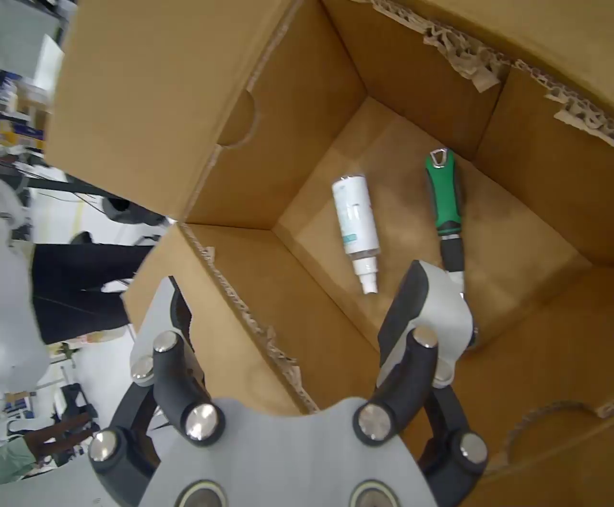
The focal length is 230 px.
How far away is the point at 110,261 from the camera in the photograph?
34.65 inches

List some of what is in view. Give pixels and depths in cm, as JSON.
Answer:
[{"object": "white spray bottle", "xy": [357, 223], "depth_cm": 25.9}]

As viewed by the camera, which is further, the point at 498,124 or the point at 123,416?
the point at 498,124

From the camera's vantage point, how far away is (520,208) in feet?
0.701

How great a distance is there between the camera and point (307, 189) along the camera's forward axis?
33.1 centimetres

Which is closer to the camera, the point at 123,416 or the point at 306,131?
the point at 123,416

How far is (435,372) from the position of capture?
0.072m

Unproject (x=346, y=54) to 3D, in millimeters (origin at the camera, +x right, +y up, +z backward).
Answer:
(43, 196, -209)

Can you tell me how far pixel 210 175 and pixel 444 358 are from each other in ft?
0.727

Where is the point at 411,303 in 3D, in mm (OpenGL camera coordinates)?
(41, -18, -87)

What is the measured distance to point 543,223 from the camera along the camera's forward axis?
0.205m

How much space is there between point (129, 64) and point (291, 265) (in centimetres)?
25.1

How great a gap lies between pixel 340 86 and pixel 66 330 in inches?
43.11

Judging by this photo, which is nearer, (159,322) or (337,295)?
(159,322)

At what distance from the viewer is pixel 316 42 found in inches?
7.15

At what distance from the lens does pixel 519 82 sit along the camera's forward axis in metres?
0.105

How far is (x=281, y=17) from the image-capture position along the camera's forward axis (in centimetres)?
15.5

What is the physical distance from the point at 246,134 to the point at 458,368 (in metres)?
0.316
